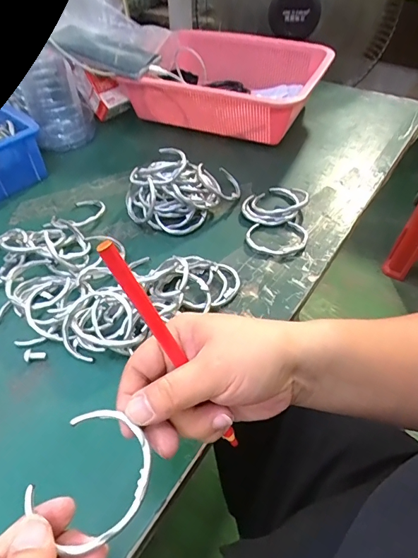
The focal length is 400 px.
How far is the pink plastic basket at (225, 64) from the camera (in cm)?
62.7
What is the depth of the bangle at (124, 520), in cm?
20.5
